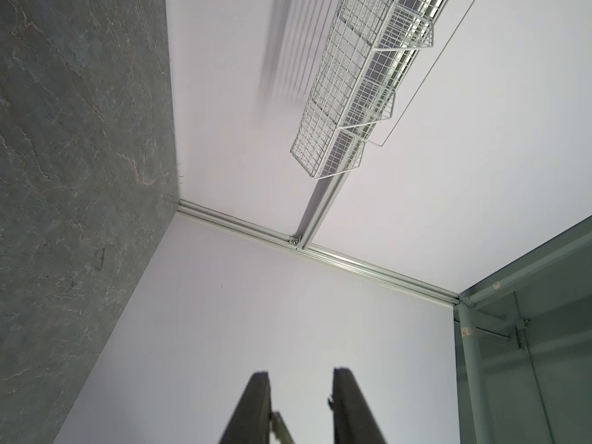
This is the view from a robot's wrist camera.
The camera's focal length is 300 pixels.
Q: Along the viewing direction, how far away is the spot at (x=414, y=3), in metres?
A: 0.421 m
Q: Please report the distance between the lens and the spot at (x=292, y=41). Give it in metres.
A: 0.520 m
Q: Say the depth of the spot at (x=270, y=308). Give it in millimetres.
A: 843 mm
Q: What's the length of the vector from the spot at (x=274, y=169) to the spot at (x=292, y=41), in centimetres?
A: 29.2 cm
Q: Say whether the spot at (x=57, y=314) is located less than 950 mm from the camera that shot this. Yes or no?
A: yes
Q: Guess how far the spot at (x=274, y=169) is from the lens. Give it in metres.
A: 0.752 m
